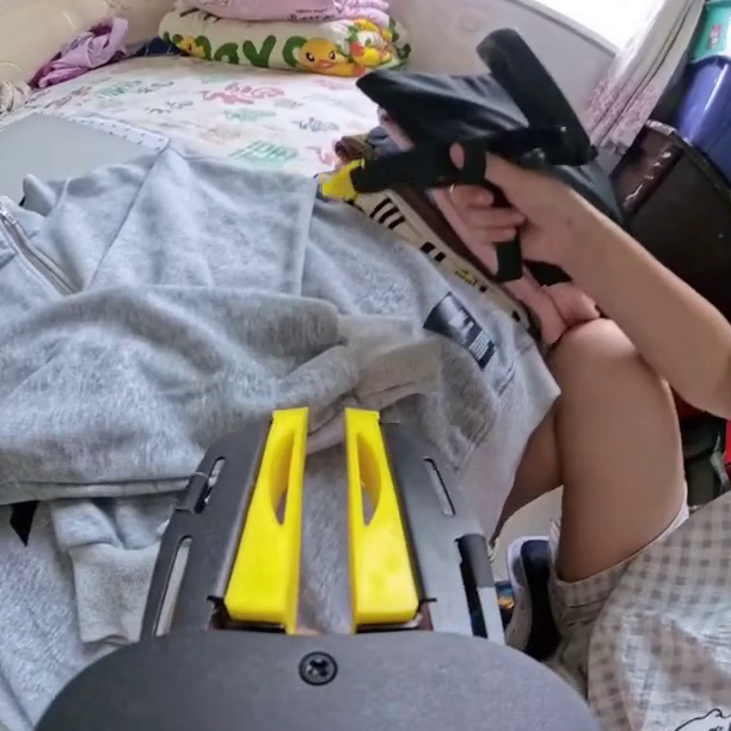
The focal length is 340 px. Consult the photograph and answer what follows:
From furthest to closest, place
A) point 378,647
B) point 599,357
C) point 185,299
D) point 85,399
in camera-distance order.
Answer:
point 599,357
point 185,299
point 85,399
point 378,647

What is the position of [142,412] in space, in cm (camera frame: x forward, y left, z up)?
(21.1, 16.4, -3.2)

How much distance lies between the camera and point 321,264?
0.365 meters

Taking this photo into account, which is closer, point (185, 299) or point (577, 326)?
point (185, 299)

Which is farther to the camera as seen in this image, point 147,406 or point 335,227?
point 335,227

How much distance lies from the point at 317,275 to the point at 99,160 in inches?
21.32

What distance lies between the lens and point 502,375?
0.346m

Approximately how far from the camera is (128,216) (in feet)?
1.133

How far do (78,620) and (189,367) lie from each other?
0.715 feet

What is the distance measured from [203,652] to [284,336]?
0.261m

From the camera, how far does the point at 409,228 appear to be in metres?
0.481

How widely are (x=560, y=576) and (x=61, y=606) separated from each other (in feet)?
2.096

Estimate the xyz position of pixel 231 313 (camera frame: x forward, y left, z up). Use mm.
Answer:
(288, 121, 49)

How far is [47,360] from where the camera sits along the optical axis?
0.763ft

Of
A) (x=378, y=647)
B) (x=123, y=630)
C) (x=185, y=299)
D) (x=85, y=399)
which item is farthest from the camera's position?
(x=185, y=299)

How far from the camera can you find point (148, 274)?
0.302 metres

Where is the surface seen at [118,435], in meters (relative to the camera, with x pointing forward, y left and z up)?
(0.193, 0.175, -0.046)

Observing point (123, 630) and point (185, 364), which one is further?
point (185, 364)

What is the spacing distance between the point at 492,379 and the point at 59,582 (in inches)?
16.84

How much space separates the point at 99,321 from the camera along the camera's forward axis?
0.842 feet

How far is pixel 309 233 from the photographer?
395mm

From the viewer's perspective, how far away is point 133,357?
242 mm

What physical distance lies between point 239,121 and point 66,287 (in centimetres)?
56.7
